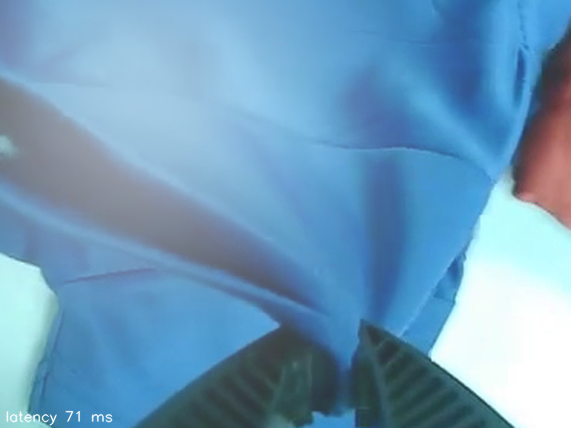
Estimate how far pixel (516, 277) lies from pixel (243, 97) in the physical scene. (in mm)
115 mm.
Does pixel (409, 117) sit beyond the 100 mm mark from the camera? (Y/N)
Y.
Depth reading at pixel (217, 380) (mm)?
114 mm.
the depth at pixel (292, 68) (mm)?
218 mm.
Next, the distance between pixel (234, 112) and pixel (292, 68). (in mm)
23 mm.
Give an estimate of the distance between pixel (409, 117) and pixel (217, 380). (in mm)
124 mm.
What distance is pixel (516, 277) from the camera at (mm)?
242 mm.
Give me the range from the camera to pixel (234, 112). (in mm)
214 mm.
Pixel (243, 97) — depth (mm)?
215 mm.
